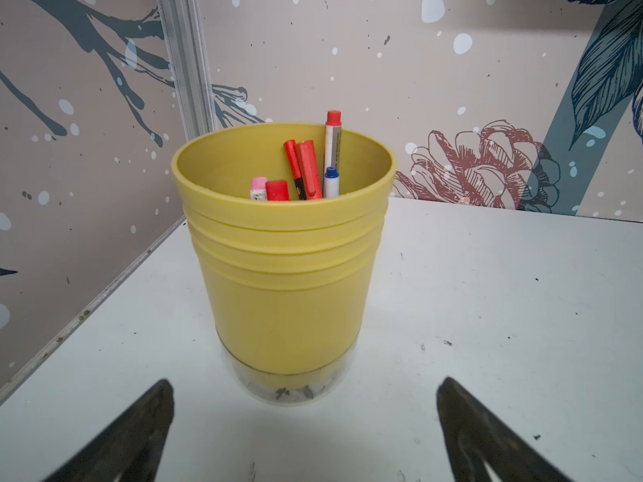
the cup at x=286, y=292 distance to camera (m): 0.13
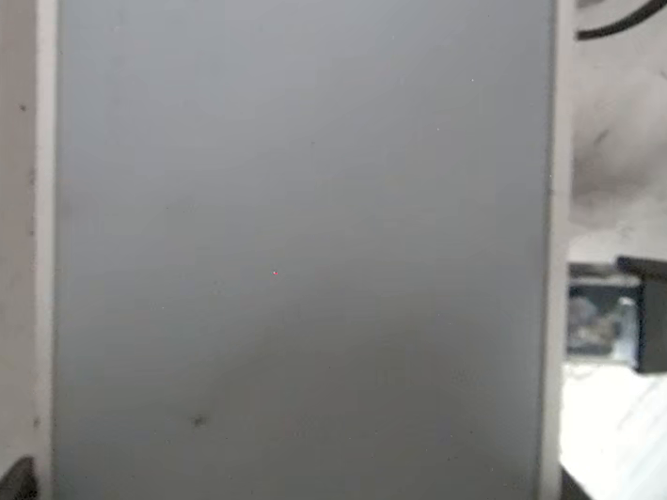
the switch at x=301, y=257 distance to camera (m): 0.08
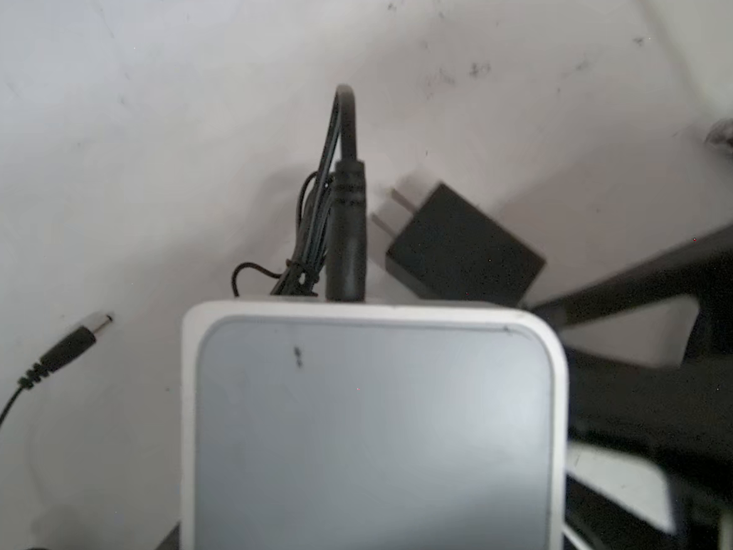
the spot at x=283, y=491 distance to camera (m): 0.07
